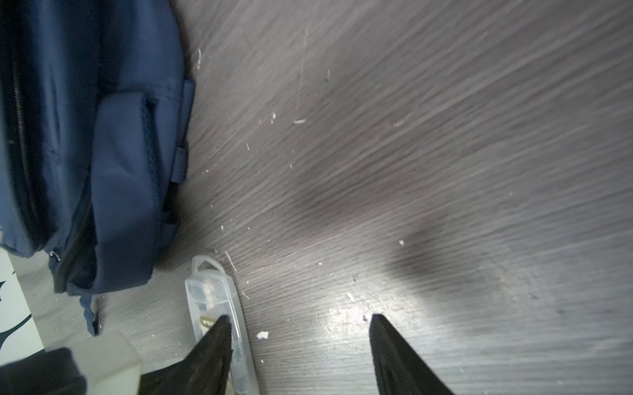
- would 0.12 meters of forward travel leave the gripper short of the backpack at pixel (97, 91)
Options: Yes | No
- No
- If I want the fingers aimed exactly at the backpack, how do I shift them without going forward?
Options: left: 0.134 meters; down: 0.082 meters | right: 0.134 meters; up: 0.082 meters | left: 0.134 meters; up: 0.082 meters | right: 0.134 meters; down: 0.082 meters
- left: 0.134 meters; up: 0.082 meters
